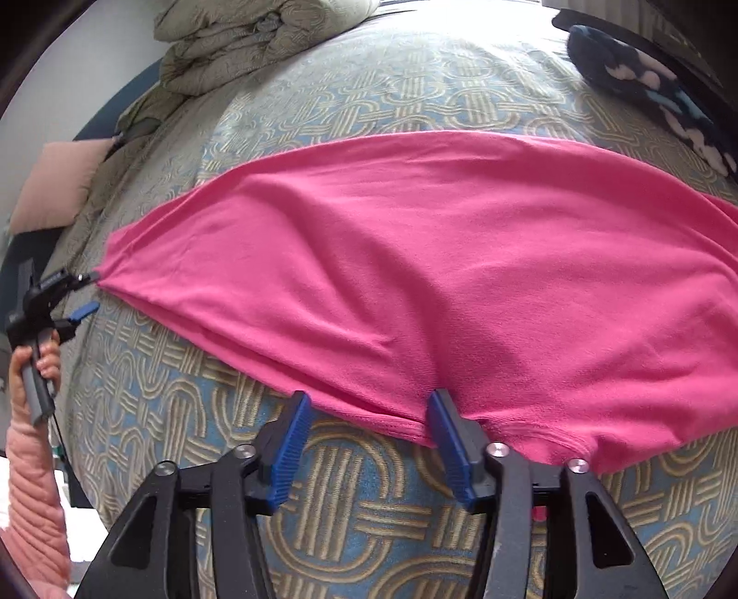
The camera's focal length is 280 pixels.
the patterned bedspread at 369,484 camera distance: 0.11 metres
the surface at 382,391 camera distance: 0.12 metres
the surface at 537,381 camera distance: 0.10 metres
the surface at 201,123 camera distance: 0.35 metres
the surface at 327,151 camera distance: 0.18 metres
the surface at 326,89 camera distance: 0.25 metres
